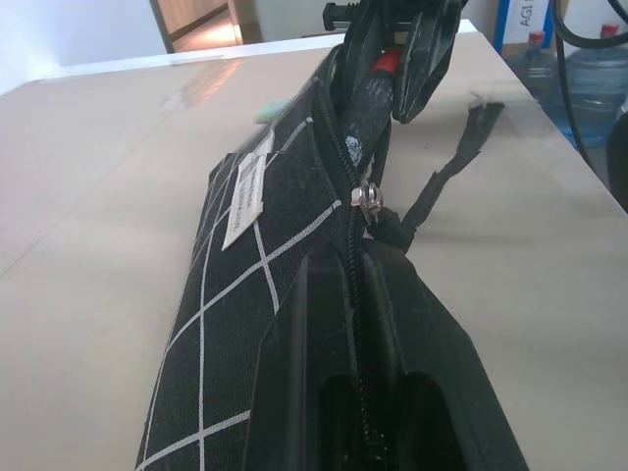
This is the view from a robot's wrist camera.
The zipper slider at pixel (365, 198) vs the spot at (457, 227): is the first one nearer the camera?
Yes.
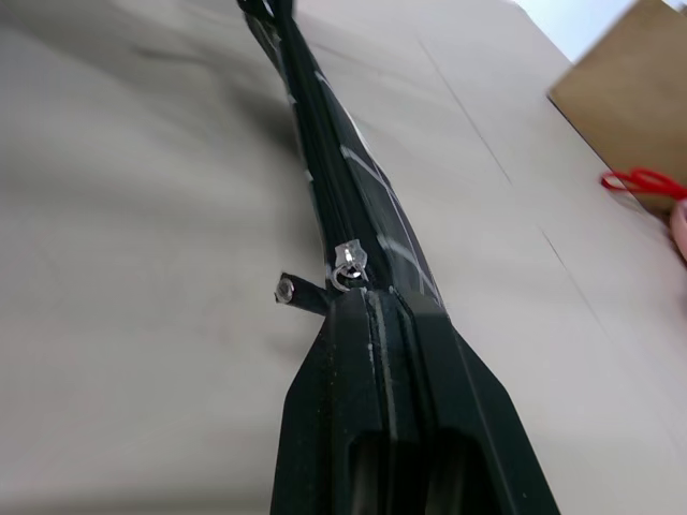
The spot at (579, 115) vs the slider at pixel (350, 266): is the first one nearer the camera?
No.
